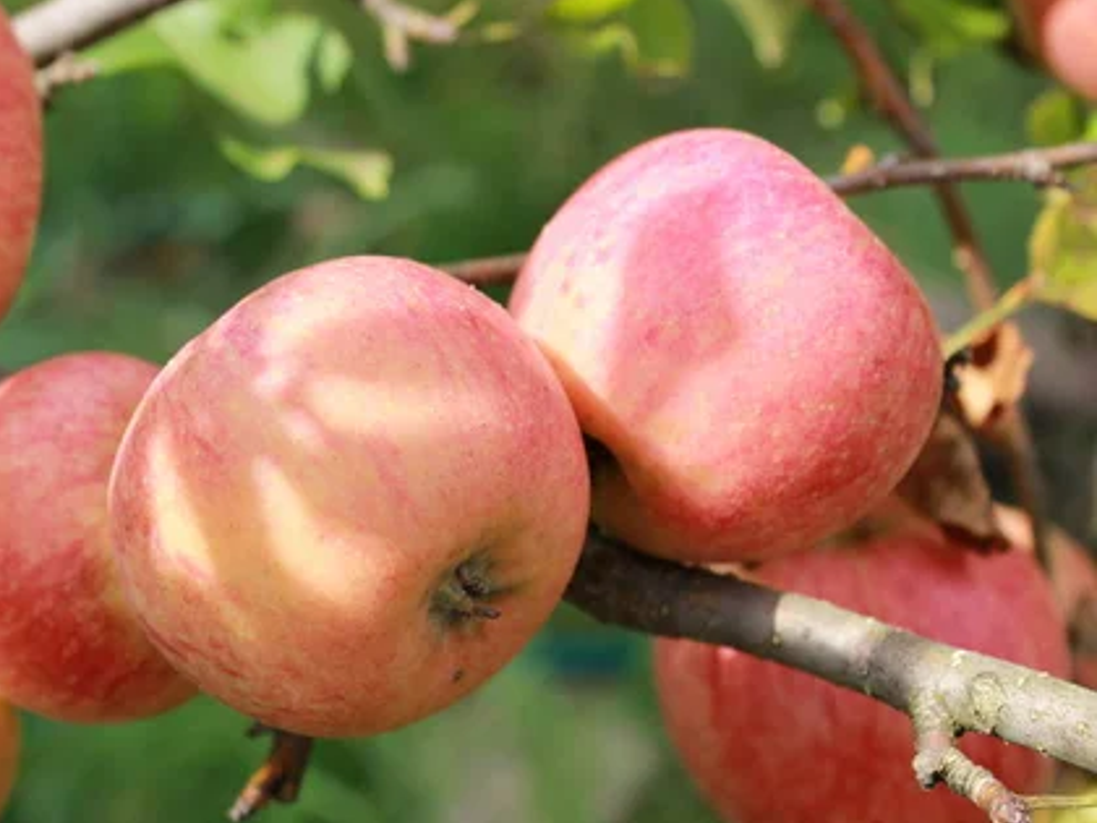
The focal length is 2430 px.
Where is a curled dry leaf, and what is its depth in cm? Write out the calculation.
Location: (993, 377)
Opposite edges: (972, 429), (1014, 327)
Size in pixels = √((1014 − 972)² + (429 − 327)²) = 110 px
Physical size ≈ 1.7 cm
Depth = focal length × physical size ÷ size in pixels = 2430 × 1.7 ÷ 110 = 37.6 cm
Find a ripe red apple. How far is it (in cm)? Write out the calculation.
Location: (351, 497)
Opposite edges: (184, 670), (518, 330)
Size in pixels = √((518 − 184)² + (670 − 330)²) = 477 px
Physical size ≈ 6.2 cm
Depth = focal length × physical size ÷ size in pixels = 2430 × 6.2 ÷ 477 = 31.6 cm
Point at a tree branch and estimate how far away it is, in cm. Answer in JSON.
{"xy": [949, 210], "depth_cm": 44.8}
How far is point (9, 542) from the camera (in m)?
0.360
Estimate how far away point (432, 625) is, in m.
0.324
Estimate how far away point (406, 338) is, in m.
0.320
